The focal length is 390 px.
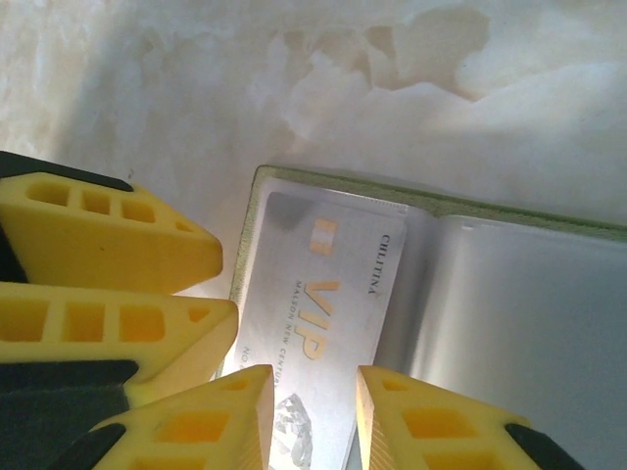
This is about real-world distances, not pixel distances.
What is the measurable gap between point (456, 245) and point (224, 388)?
0.073 m

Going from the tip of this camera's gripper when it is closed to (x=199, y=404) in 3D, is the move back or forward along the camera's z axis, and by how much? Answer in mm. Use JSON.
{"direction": "back", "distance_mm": 22}

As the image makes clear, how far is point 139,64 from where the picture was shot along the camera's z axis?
20.0cm

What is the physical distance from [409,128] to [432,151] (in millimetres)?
11

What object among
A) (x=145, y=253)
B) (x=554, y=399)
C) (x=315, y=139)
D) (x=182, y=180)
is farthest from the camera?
(x=182, y=180)

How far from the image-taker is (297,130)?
146mm

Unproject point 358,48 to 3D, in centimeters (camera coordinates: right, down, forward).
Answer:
(1.5, -6.6, 13.3)

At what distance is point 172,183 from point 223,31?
0.072 m

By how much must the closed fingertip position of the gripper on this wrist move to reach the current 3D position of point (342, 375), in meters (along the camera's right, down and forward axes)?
(0.008, 0.007, 0.026)

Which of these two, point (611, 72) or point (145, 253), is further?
point (145, 253)

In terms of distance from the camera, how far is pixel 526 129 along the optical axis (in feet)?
0.344

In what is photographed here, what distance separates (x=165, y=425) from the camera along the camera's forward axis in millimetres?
65

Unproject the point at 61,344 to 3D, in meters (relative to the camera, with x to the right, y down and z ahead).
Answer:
(-0.050, 0.021, 0.076)

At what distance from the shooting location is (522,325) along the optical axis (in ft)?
0.332

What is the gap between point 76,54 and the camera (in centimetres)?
23.5

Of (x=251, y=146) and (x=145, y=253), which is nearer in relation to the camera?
(x=145, y=253)

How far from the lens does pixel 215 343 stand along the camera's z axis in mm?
102

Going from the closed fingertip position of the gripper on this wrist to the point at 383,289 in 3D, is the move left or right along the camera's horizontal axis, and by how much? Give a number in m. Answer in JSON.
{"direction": "right", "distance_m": 0.020}

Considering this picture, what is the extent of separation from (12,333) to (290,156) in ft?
0.330

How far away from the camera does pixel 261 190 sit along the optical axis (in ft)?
0.487

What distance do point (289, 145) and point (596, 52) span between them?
0.316 ft

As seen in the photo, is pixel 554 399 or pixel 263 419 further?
pixel 554 399

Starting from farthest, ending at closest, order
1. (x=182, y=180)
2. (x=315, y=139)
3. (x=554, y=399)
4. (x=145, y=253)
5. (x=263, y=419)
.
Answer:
(x=182, y=180)
(x=315, y=139)
(x=145, y=253)
(x=554, y=399)
(x=263, y=419)

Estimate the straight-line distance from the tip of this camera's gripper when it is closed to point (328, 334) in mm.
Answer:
30

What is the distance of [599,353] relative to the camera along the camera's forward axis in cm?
9.3

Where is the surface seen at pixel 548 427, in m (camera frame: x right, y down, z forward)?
(0.060, 0.048, 0.097)
